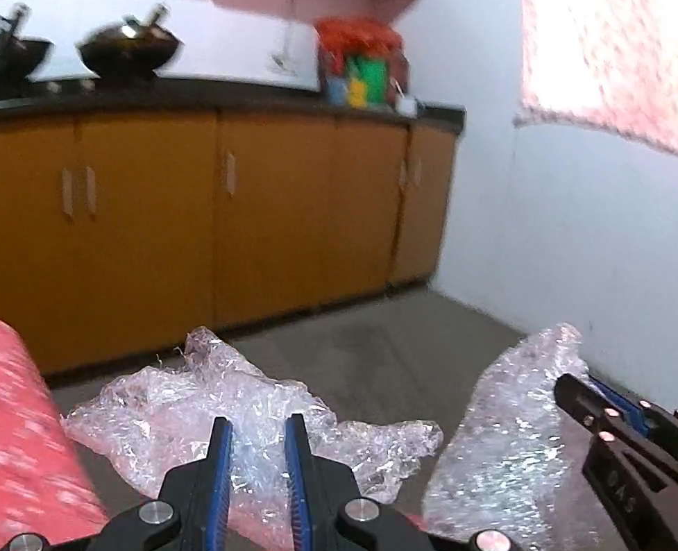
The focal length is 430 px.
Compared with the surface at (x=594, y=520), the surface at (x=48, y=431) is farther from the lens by 0.09 m.
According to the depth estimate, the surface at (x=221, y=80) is 1.58 m from the camera.
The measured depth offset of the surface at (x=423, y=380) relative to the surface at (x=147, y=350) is 0.18 m.
